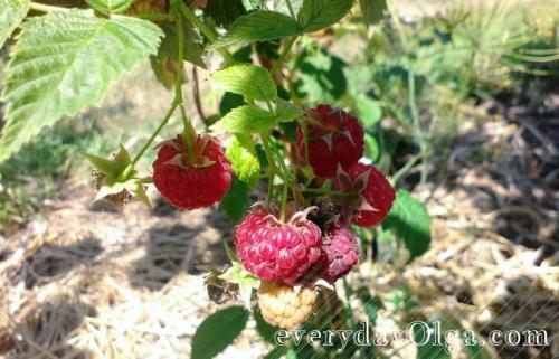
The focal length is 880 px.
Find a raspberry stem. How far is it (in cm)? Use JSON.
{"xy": [180, 98], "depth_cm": 21.2}
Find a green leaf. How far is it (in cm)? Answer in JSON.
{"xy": [259, 28], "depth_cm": 20.0}
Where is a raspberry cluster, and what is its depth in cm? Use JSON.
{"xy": [294, 228], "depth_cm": 20.9}
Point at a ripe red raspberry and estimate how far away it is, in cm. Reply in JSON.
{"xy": [277, 245], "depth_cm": 20.5}
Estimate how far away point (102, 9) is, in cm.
19.0
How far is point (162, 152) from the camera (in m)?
0.223
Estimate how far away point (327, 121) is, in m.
0.235
